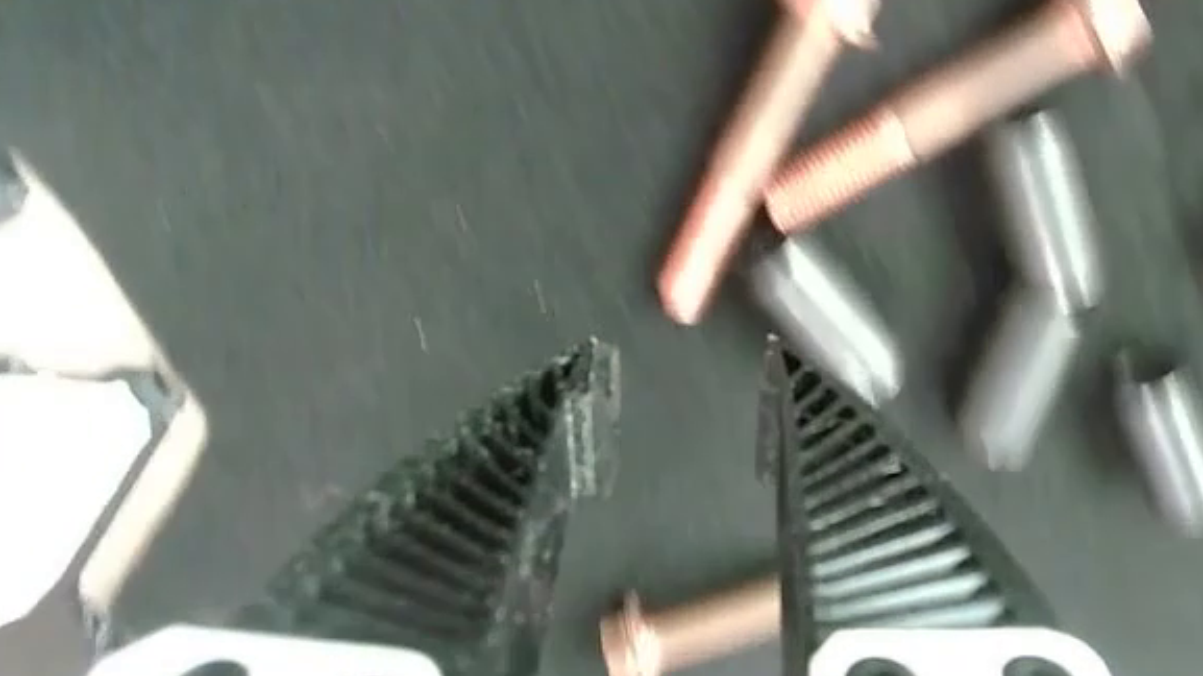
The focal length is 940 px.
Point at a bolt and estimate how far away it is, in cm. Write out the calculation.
Pixel: (1093, 23)
Endpoints: (768, 186), (1137, 1)
Size in the image = √((1137 - 768)² + (186 - 1)²) = 413 px
Actual size ≈ 7.6 cm
Distance = focal length · actual size / size in the image = 940 · 7.6 / 413 = 17.3 cm
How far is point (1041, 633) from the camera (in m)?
0.079
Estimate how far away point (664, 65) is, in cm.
19.2
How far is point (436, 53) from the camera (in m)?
0.190
